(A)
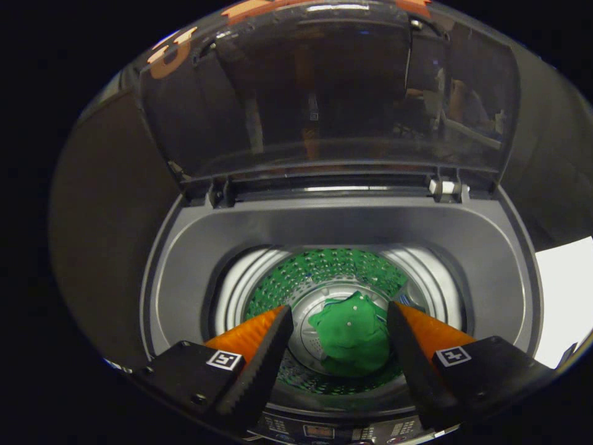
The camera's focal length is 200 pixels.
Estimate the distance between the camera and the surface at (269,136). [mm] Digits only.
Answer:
197
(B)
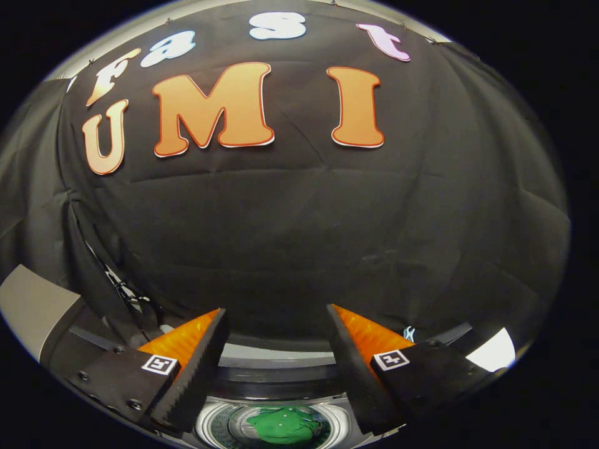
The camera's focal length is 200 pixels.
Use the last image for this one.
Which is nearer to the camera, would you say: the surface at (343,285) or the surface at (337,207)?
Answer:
surface at (337,207)
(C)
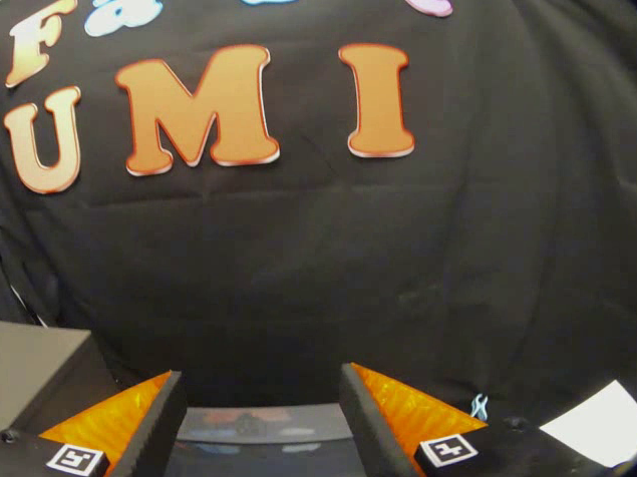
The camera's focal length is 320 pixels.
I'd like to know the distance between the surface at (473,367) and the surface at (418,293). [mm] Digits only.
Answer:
481
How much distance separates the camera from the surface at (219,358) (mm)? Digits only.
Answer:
908
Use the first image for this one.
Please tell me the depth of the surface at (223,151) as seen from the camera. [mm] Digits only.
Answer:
217
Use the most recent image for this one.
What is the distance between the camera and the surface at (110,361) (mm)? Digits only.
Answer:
968
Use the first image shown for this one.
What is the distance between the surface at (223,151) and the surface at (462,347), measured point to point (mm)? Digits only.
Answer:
291
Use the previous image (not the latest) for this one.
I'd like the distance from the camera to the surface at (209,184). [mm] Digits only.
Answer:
541
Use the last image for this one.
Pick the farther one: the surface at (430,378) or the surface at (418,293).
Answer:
surface at (430,378)
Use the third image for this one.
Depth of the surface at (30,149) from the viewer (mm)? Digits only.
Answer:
594
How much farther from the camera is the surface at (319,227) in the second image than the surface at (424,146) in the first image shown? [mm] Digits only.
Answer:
453
